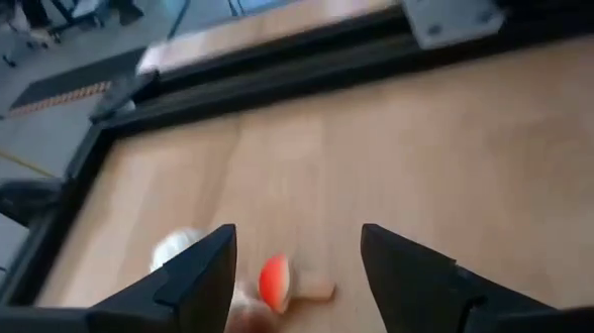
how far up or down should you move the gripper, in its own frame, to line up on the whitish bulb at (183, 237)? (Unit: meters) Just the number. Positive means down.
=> 0.026
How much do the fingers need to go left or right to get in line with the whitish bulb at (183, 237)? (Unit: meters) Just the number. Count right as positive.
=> -0.056
